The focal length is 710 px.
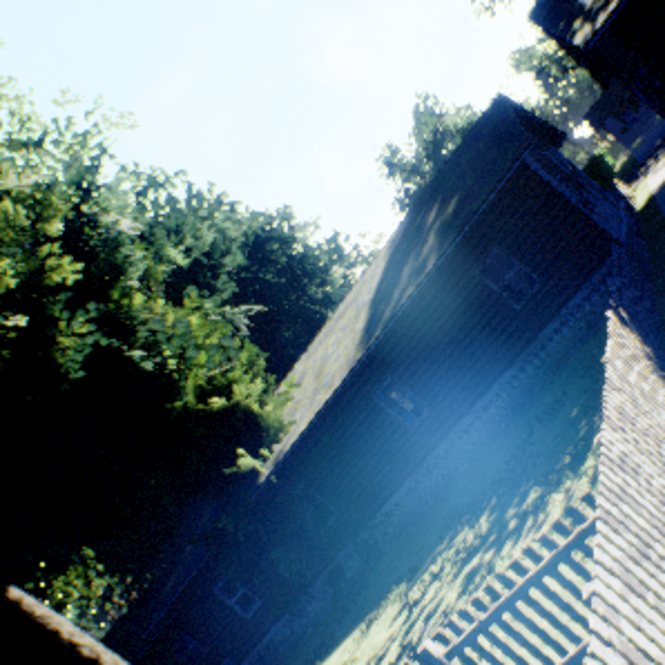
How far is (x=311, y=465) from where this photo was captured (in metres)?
22.8

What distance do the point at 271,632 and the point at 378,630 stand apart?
35.7 feet

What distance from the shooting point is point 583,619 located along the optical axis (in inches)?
244

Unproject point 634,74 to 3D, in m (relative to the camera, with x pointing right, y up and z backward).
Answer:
(7.91, 6.69, -17.85)

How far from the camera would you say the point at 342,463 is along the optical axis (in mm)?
22541

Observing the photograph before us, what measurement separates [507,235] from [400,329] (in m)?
4.13

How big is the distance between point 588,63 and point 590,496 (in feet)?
64.2

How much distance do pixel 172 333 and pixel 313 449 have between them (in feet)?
21.3

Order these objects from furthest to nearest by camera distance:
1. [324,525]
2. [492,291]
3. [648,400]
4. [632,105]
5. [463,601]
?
[632,105] → [324,525] → [492,291] → [463,601] → [648,400]

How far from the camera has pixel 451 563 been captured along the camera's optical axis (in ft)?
45.9

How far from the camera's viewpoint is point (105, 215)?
2520cm

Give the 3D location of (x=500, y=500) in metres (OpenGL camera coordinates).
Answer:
(3.53, -3.51, -14.35)

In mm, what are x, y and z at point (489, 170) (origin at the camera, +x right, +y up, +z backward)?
(4190, 4217, -18434)

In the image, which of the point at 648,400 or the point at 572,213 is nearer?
the point at 648,400

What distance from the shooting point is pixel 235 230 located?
131ft

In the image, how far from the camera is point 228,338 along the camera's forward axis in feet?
81.1

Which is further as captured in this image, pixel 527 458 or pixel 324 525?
pixel 324 525

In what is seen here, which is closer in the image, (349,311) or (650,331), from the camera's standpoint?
(650,331)

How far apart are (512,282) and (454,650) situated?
77.6ft

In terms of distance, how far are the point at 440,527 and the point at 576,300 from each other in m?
6.96

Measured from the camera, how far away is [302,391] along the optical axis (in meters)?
24.3

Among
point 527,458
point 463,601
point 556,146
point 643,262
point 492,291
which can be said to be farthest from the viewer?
point 556,146

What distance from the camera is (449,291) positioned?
19.7 m
